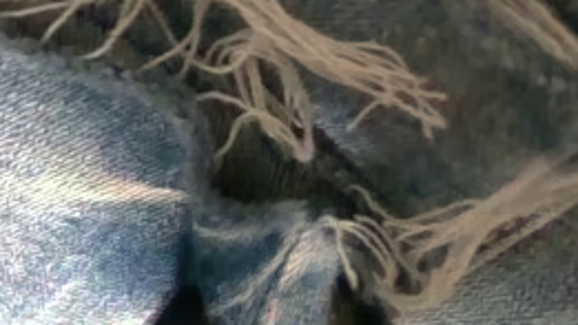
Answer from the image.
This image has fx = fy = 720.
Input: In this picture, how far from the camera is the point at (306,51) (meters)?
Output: Depth: 0.078 m.
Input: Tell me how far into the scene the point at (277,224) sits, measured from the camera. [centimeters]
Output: About 9.0 cm from the camera.
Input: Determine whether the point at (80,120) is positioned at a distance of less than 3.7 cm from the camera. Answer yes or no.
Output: no
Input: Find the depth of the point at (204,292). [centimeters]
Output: That's 9.8 cm.
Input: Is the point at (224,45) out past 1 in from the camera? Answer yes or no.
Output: yes
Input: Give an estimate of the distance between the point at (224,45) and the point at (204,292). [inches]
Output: Roughly 1.4 in.
